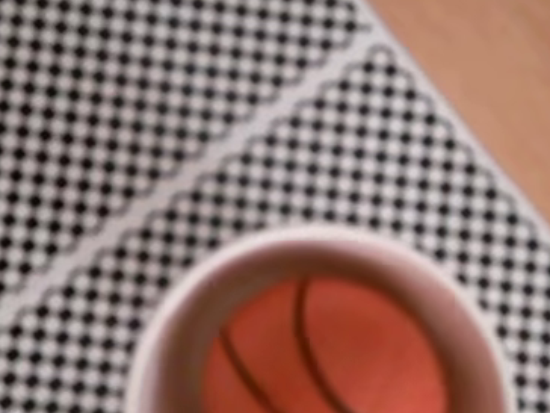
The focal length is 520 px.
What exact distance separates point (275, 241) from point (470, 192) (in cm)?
12.9

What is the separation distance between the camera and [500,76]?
23.2 centimetres

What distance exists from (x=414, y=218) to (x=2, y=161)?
16.8cm

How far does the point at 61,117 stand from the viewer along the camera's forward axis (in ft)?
0.683

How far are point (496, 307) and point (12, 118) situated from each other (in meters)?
0.207

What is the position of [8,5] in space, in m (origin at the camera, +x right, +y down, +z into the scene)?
(-0.110, -0.083, 0.209)

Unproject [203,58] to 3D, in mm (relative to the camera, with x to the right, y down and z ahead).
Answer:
(-30, -61, 218)

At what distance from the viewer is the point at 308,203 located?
0.214 meters

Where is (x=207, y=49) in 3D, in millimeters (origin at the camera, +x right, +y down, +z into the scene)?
(-28, -65, 219)

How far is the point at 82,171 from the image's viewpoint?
0.207 metres

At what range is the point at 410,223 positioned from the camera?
0.713ft

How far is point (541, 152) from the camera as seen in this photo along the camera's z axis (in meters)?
0.231

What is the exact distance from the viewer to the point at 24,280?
7.88 inches

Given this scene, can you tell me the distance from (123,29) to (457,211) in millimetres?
154

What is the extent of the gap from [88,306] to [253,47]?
126 millimetres

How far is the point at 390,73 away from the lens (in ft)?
0.740

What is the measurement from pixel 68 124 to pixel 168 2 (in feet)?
0.215

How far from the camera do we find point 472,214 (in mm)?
221
